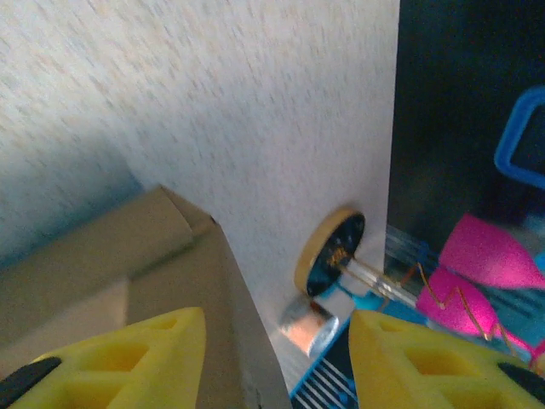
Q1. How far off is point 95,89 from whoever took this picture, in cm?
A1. 18.1

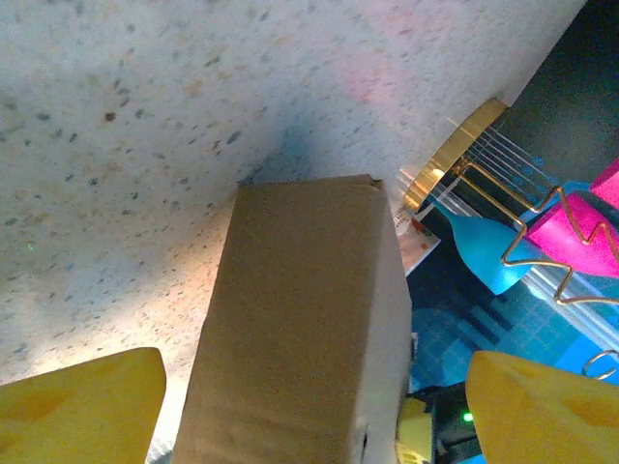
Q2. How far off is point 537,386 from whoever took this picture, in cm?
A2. 7.1

